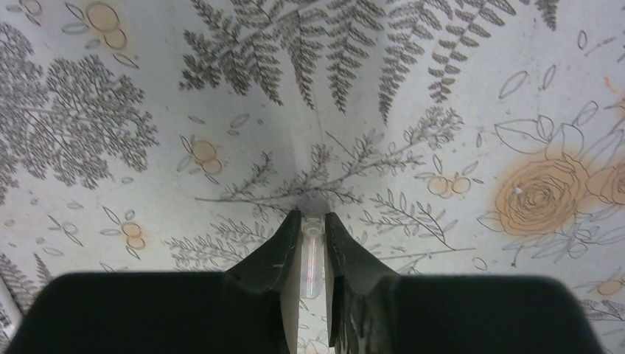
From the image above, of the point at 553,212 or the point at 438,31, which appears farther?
the point at 553,212

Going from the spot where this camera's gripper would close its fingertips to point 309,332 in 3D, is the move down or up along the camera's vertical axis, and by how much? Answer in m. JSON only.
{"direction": "down", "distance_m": 0.073}

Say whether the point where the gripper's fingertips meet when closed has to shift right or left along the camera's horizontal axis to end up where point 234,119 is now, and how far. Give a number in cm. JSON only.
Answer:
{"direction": "left", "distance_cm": 3.3}

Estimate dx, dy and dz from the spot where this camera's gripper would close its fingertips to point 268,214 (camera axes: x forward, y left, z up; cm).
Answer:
(0.4, 2.2, 0.2)

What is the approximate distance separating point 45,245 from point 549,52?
9.72 inches

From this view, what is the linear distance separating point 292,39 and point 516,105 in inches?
3.63

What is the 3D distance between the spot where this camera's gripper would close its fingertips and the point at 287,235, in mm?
40

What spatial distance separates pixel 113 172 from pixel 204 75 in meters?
0.07

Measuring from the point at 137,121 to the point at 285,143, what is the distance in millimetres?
63

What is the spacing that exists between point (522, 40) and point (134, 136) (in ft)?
0.52

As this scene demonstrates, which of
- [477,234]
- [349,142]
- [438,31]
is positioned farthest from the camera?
[477,234]

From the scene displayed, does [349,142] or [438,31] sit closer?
[438,31]

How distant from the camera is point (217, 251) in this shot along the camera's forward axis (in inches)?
6.44

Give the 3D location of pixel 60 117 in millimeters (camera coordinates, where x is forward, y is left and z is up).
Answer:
(133, 108, 27)

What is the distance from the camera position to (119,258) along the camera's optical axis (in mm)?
167

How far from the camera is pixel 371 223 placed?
6.06 inches

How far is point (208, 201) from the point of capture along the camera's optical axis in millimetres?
150

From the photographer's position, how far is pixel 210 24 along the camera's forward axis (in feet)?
0.38

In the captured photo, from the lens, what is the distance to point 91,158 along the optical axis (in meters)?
0.14

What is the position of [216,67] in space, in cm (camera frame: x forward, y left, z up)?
(12.3, 3.8, 4.4)

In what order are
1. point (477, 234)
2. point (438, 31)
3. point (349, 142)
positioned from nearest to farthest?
point (438, 31) → point (349, 142) → point (477, 234)

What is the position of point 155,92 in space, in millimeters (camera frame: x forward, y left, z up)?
(128, 65, 35)

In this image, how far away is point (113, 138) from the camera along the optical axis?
0.14 meters

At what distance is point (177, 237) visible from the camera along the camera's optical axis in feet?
0.53

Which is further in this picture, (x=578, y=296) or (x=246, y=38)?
(x=578, y=296)

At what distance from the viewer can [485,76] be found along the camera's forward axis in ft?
0.40

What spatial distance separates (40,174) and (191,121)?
79mm
